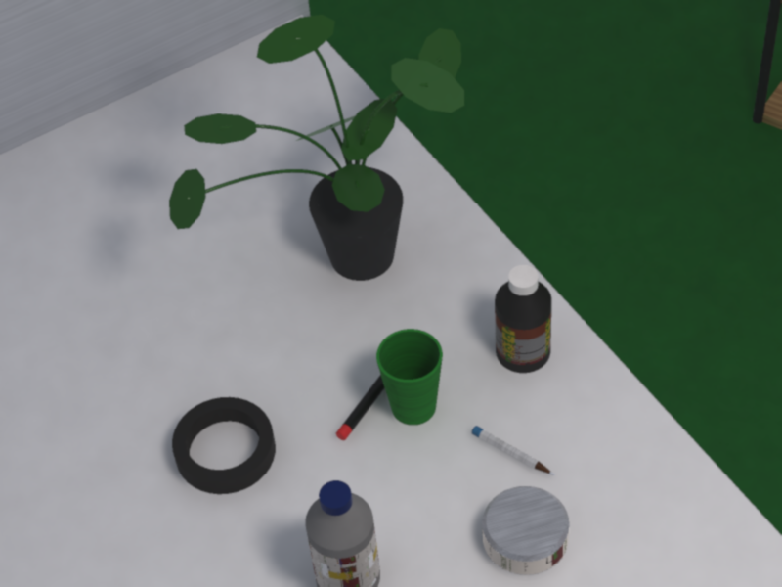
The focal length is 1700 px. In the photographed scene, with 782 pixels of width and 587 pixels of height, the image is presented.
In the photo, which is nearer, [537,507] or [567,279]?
[537,507]

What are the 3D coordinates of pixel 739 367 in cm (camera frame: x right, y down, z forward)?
(53.6, 11.3, 261.7)

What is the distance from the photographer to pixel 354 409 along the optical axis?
1785mm

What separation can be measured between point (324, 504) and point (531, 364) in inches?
13.75

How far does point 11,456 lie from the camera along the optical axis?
1.787 m

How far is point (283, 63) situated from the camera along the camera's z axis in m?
2.137

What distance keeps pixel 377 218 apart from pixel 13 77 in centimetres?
48.9

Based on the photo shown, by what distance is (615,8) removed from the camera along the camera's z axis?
314.1 cm

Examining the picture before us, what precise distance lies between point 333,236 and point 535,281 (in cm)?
23.9

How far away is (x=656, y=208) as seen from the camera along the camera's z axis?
2828mm

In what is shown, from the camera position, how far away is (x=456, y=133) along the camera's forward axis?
2.964m

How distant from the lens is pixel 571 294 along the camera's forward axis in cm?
272.5

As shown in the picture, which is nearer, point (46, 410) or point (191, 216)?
point (191, 216)

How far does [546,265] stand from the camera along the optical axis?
9.075 feet

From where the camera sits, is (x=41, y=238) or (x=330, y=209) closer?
(x=330, y=209)

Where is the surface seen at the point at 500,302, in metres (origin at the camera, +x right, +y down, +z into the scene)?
(0.113, 0.010, 1.755)

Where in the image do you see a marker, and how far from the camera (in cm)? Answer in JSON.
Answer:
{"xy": [361, 409], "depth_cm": 178.3}

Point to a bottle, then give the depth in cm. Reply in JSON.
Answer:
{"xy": [342, 538], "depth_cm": 156.9}

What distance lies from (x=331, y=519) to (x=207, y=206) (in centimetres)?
55.3
